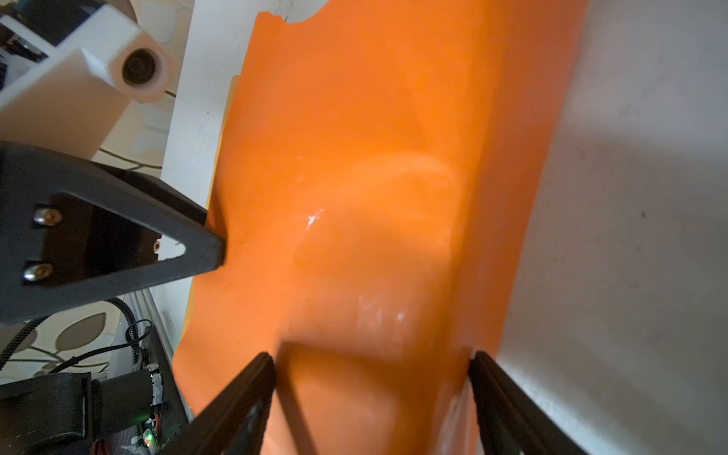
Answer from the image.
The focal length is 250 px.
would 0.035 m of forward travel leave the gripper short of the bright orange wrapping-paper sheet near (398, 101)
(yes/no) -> no
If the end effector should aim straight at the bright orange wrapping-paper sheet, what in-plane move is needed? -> I'd say 0.008 m right and 0.084 m up.
